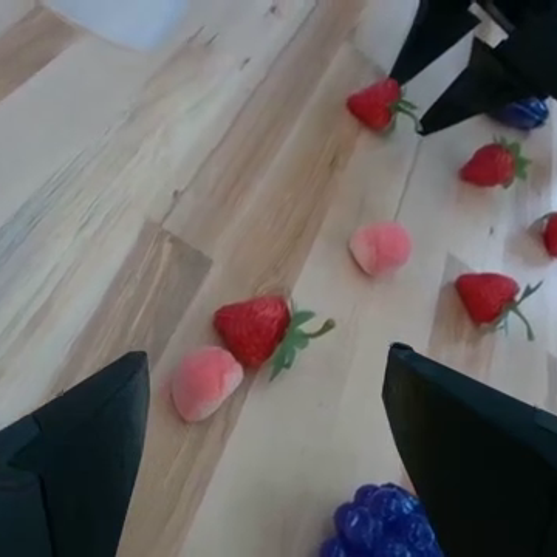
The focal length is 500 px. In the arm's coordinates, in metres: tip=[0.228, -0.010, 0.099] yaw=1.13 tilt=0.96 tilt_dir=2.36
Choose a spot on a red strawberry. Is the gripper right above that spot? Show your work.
Red strawberry: pixel (498, 164)
Where the gripper would land: (122, 463)
Error right in the picture ≈ 0.248 m
Error up in the picture ≈ 0.223 m
Picture right, in the arm's axes = (cos(yaw), sin(yaw)) = (cos(1.13), sin(1.13)) = (0.427, 0.904)
Picture up, in the arm's axes = (-sin(yaw), cos(yaw)) = (-0.904, 0.427)
Move = error right × picture right + error up × picture up = 0.248 × (0.427, 0.904) + 0.223 × (-0.904, 0.427) = (-0.096, 0.319) m
New position = tip + move = (0.228, -0.010) + (-0.096, 0.319) = (0.132, 0.309) m
Length of the move = √((-0.096)² + 0.319²) = 0.333 m
Lined up (within 0.02 m)? 0.333 ≥ 0.02, so no
